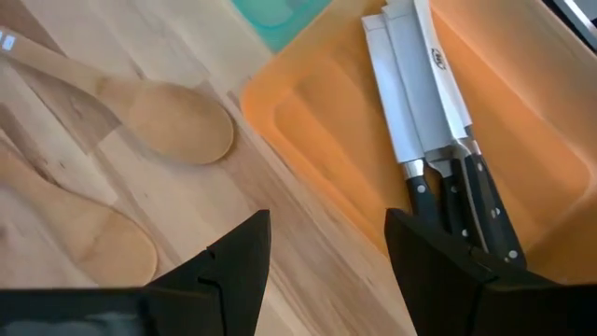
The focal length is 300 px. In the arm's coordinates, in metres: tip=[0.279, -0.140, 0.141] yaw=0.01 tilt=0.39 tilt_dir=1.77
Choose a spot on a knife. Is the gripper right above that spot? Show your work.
Knife: at (395, 101)
Spot straight below the gripper: (330, 194)
Gap right in the picture ~ 0.053 m
Gap up in the picture ~ 0.077 m
Picture right, in the arm's axes = (cos(yaw), sin(yaw)) = (cos(0.01), sin(0.01)) = (1.000, 0.010)
Picture up, in the arm's axes = (-sin(yaw), cos(yaw)) = (-0.010, 1.000)
Move = gap right * picture right + gap up * picture up = 0.053 * (1.000, 0.010) + 0.077 * (-0.010, 1.000) = (0.052, 0.078) m
Goal = tip + move = (0.279, -0.140) + (0.052, 0.078) = (0.331, -0.062) m
Length of the move = sqrt(0.052**2 + 0.078**2) = 0.094 m
Lined up (within 0.02 m)? 0.094 >= 0.02, so no
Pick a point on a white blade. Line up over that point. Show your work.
White blade: at (452, 102)
Spot straight below the gripper: (330, 194)
Gap right in the picture ~ 0.097 m
Gap up in the picture ~ 0.075 m
Picture right, in the arm's axes = (cos(yaw), sin(yaw)) = (cos(0.01), sin(0.01)) = (1.000, 0.010)
Picture up, in the arm's axes = (-sin(yaw), cos(yaw)) = (-0.010, 1.000)
Move = gap right * picture right + gap up * picture up = 0.097 * (1.000, 0.010) + 0.075 * (-0.010, 1.000) = (0.096, 0.076) m
Goal = tip + move = (0.279, -0.140) + (0.096, 0.076) = (0.375, -0.064) m
Length of the move = sqrt(0.096**2 + 0.076**2) = 0.122 m
Lined up to begin with (within 0.02 m)? 0.122 >= 0.02, so no
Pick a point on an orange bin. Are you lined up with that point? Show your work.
Orange bin: at (525, 66)
Spot straight below the gripper: (330, 194)
Gap right in the picture ~ 0.155 m
Gap up in the picture ~ 0.103 m
Picture right, in the arm's axes = (cos(yaw), sin(yaw)) = (cos(0.01), sin(0.01)) = (1.000, 0.010)
Picture up, in the arm's axes = (-sin(yaw), cos(yaw)) = (-0.010, 1.000)
Move = gap right * picture right + gap up * picture up = 0.155 * (1.000, 0.010) + 0.103 * (-0.010, 1.000) = (0.154, 0.105) m
Goal = tip + move = (0.279, -0.140) + (0.154, 0.105) = (0.433, -0.035) m
Length of the move = sqrt(0.154**2 + 0.105**2) = 0.186 m
Lined up (within 0.02 m)? 0.186 >= 0.02, so no
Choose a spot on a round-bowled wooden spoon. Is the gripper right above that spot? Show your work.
Round-bowled wooden spoon: at (174, 118)
Spot straight below the gripper: (330, 194)
Gap right in the picture ~ -0.132 m
Gap up in the picture ~ 0.064 m
Picture right, in the arm's axes = (cos(yaw), sin(yaw)) = (cos(0.01), sin(0.01)) = (1.000, 0.010)
Picture up, in the arm's axes = (-sin(yaw), cos(yaw)) = (-0.010, 1.000)
Move = gap right * picture right + gap up * picture up = -0.132 * (1.000, 0.010) + 0.064 * (-0.010, 1.000) = (-0.133, 0.063) m
Goal = tip + move = (0.279, -0.140) + (-0.133, 0.063) = (0.146, -0.077) m
Length of the move = sqrt((-0.133)**2 + 0.063**2) = 0.147 m
Lined up (within 0.02 m)? 0.147 >= 0.02, so no
